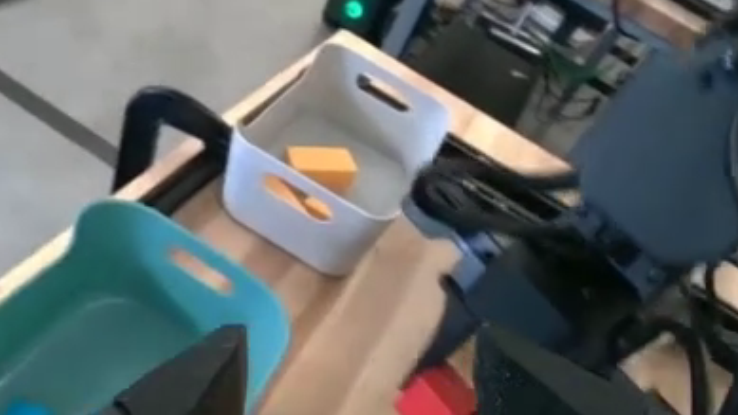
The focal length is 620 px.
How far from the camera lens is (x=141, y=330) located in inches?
14.72

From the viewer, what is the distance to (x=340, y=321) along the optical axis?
454 mm

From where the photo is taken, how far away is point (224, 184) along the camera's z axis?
0.50 metres

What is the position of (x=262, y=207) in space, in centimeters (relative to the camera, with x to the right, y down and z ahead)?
(-8.0, 0.0, 45.4)

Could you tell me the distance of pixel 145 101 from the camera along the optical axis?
48.6cm

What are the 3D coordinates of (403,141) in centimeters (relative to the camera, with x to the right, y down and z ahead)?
(3.0, -6.1, 58.9)

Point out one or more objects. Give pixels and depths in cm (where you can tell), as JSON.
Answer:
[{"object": "orange block", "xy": [321, 167]}, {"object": "teal bin", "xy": [65, 359], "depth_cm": 34.3}]

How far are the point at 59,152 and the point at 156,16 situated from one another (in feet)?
2.55

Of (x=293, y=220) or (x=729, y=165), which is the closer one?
(x=729, y=165)

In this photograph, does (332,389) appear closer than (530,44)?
Yes

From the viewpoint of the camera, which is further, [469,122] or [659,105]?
[469,122]

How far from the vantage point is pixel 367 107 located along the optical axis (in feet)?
1.93

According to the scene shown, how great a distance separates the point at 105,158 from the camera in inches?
62.75

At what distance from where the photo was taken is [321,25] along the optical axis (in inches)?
97.26

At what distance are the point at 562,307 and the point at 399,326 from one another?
0.738 ft

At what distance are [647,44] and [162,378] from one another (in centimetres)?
150.7

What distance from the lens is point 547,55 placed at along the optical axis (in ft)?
8.24

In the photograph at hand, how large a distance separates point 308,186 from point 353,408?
15.4 cm
